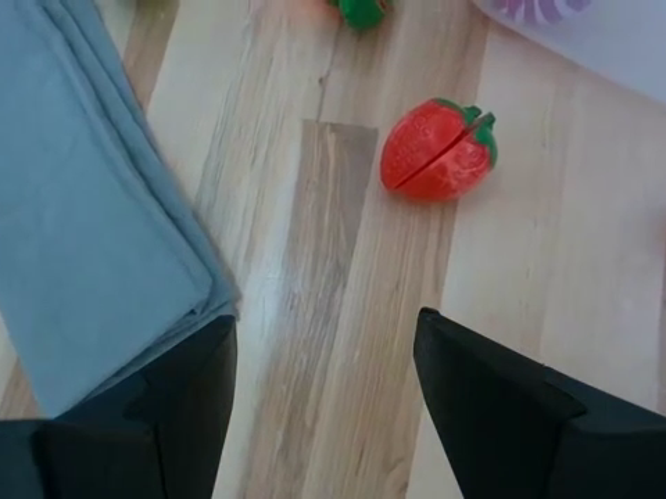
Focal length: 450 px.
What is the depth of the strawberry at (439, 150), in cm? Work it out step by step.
Real span ~ 4.7 cm
Endpoints: (382, 150), (496, 150)
Span in the image = 496 - 382 = 114 px
Distance from the camera = focal length * real span / span in the image = 450 * 4.7 / 114 = 18.6 cm
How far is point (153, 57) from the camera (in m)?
0.264
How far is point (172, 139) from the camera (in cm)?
25.0
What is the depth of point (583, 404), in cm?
6.2
